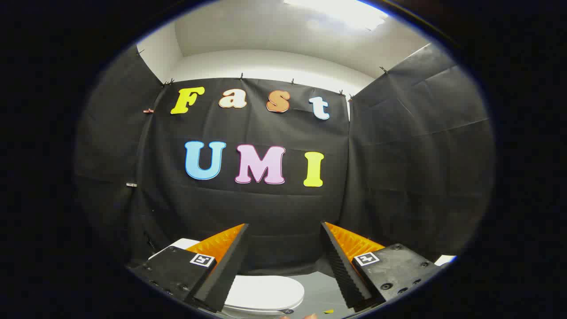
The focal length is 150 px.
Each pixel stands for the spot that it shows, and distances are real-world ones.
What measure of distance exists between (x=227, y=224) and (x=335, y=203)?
2.888 ft

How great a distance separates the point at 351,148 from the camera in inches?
47.37

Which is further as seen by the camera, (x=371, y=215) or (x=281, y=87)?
(x=281, y=87)

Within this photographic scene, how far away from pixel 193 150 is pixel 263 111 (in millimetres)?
659

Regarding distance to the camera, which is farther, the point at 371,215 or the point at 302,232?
the point at 302,232

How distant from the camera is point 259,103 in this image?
1114mm

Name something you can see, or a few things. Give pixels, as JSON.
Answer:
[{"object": "grey floor", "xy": [321, 293]}, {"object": "white toilet lid", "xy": [266, 293]}, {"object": "tiny yellow scrap", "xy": [328, 311]}]

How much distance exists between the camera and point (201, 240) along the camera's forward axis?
0.823 m

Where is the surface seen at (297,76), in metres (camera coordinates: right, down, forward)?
(0.113, -1.083, 1.272)

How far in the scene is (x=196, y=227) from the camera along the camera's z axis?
830 mm

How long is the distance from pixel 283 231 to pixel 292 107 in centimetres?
116.8

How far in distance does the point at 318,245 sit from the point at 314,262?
23.7 cm

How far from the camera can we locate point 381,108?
2.902 ft

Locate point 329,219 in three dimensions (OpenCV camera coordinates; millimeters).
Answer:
(363, 528, 1112)

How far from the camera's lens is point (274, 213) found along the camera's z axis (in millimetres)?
1001

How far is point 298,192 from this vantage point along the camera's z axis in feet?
3.520

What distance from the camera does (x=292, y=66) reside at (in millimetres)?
1344
